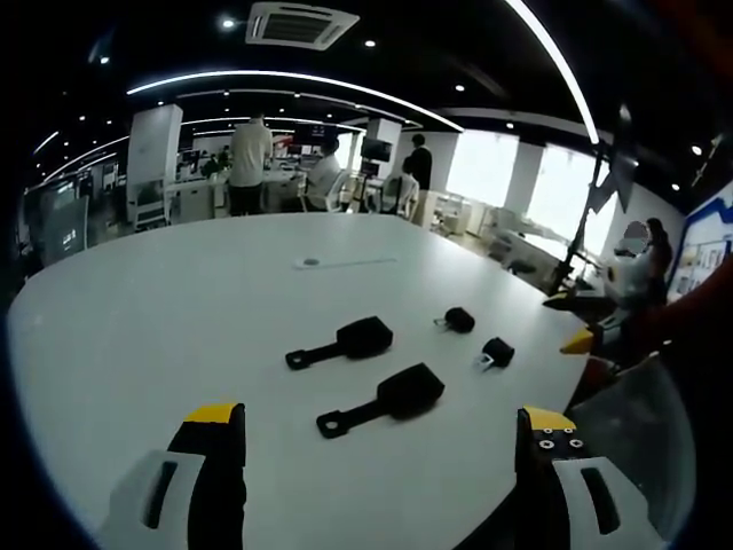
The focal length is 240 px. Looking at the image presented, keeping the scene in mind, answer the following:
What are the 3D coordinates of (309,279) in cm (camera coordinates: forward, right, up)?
(50.9, -14.9, 3.1)

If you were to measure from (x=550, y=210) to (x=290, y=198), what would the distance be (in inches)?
160.03

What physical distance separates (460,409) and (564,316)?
547mm

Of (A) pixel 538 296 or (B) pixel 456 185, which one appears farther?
(B) pixel 456 185

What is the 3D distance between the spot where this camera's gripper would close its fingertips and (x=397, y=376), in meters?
0.174

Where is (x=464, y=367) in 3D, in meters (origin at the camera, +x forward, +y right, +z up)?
(0.349, 0.134, -0.115)

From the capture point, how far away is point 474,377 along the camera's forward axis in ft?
1.088

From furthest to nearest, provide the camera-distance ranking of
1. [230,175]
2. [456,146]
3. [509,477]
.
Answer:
[456,146]
[230,175]
[509,477]

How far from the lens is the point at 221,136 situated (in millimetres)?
4100

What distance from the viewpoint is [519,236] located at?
75.45 inches

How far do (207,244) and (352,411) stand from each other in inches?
25.52

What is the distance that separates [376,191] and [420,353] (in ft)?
9.500

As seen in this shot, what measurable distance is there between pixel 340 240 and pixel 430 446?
25.97 inches

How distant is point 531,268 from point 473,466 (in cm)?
221.7

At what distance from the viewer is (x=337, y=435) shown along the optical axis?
0.224m

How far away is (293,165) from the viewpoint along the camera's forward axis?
10.392 feet

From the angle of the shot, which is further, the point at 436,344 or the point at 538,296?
the point at 538,296

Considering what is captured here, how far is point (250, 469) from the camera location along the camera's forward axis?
0.164 m

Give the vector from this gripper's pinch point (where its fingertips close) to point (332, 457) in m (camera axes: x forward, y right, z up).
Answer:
(0.085, -0.050, -0.107)

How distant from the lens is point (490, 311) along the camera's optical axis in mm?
524

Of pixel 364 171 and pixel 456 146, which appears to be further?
pixel 456 146

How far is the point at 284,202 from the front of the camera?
9.172ft

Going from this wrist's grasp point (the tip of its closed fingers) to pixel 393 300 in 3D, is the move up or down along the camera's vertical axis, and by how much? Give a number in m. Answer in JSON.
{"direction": "up", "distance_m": 0.043}

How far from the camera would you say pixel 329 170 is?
2309 mm

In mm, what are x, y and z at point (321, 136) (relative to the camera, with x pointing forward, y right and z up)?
(2717, -774, 2108)

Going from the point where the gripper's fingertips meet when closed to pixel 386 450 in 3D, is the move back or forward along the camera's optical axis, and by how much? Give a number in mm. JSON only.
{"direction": "forward", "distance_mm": 102}

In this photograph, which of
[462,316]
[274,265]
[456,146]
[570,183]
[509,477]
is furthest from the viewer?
[456,146]
